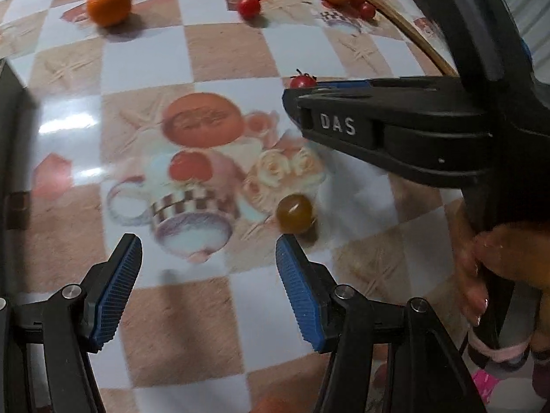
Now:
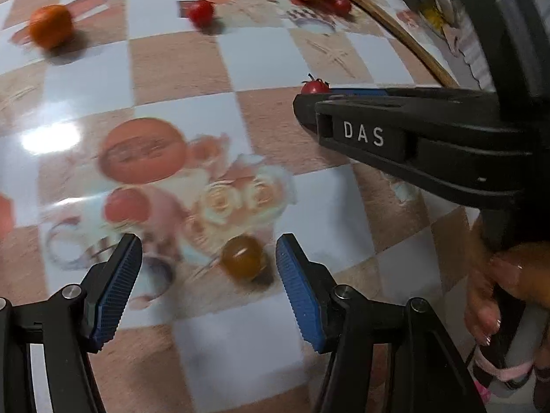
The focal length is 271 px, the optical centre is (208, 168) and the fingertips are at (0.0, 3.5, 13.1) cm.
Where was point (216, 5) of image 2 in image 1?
[261, 2]
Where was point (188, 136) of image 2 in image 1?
[243, 110]
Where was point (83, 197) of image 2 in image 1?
[147, 158]
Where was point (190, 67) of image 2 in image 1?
[242, 53]
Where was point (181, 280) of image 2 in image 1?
[239, 235]
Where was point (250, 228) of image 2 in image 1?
[299, 191]
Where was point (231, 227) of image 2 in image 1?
[283, 189]
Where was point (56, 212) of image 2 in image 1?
[119, 172]
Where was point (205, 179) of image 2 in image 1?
[260, 148]
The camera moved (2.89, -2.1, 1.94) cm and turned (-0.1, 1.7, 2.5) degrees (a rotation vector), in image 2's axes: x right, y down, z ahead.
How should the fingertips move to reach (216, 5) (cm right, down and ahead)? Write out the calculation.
In image 1: (261, 2)
Lens distortion: too large to triangulate
Depth by eye ~ 20.6 cm
Right of the camera ~ 0.7 cm
Down from the camera ~ -14.3 cm
Offset = (right, down, depth) - fingertips = (0.7, -14.3, 20.6) - (0.0, 3.5, 13.1) = (0.7, -17.8, 7.5) cm
Is that point where the fingertips would close? no
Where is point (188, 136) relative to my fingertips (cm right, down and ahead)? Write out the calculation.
In image 1: (243, 110)
Lens distortion: small
Without the rotation = (243, 110) rotated by (0.1, -1.7, -2.5) degrees = (232, 108)
Parallax in x = 232 - 188 = 44 px
Pixels from centre = 232 - 208 = 24 px
Depth = (focal length * move right - pixels from centre * move ahead) / parallax = (271 * 2.89 - 24 * 1.94) / 44 = (783.19 - 46.56) / 44 = 736.63 / 44 = 16.7 cm
Right of the camera = (x - centre x) * depth / focal length = (188 - 208) * 16.7 / 271 = -1.2 cm
Down from the camera = (y - centre y) * depth / focal length = (136 - 168) * 16.7 / 271 = -2.0 cm
Offset = (right, down, depth) - fingertips = (-1.2, -2.0, 16.7) - (0.0, 3.5, 13.1) = (-1.2, -5.5, 3.6) cm
Is that point where the fingertips would close? no
